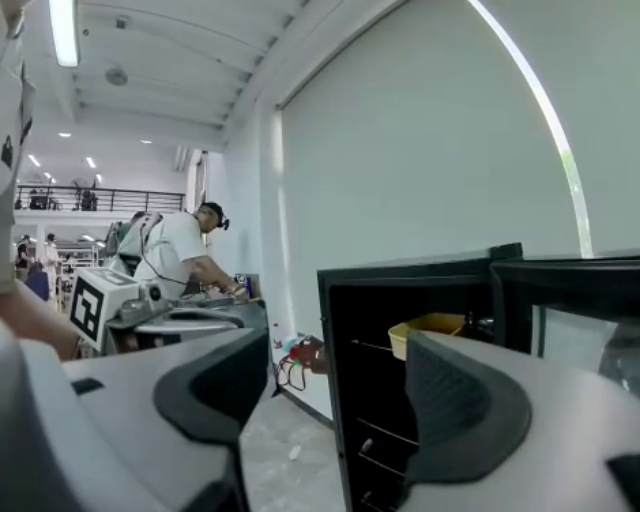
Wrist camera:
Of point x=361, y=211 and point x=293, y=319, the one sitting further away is point x=293, y=319.
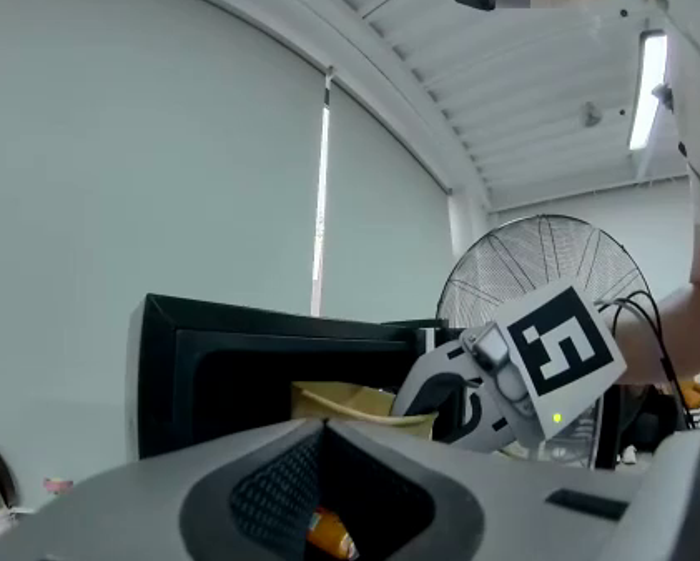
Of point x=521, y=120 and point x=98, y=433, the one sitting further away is point x=521, y=120.
